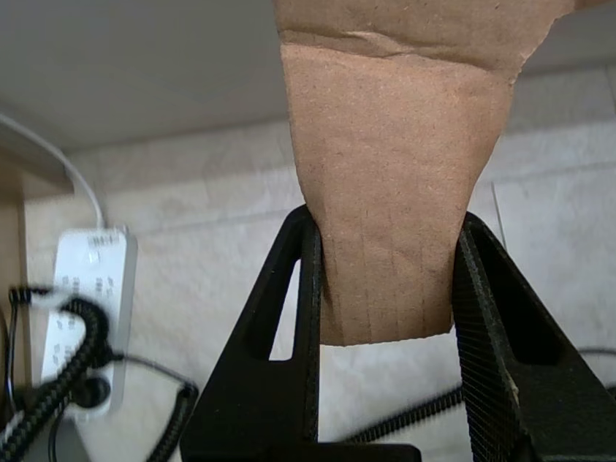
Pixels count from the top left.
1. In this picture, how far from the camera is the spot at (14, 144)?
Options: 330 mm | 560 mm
560 mm
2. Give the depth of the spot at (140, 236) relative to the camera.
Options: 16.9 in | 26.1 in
26.1 in
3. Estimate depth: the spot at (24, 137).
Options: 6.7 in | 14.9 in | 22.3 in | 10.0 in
22.3 in
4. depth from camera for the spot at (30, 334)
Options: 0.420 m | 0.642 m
0.642 m
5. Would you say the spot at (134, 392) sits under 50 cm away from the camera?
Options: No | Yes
No
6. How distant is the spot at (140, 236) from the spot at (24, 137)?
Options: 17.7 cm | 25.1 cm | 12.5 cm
17.7 cm
